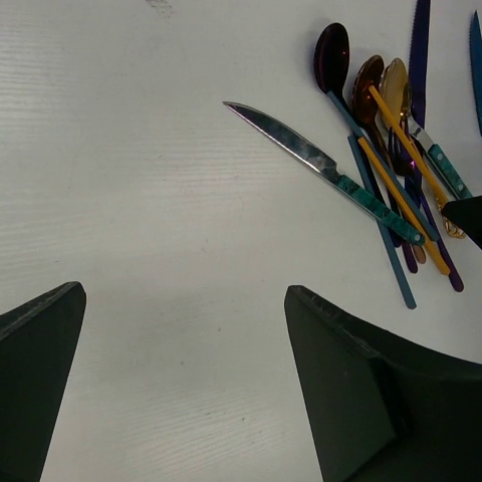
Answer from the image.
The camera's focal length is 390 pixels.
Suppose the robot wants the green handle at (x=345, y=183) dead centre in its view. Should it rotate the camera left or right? Right.
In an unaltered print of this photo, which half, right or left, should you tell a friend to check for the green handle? Right.
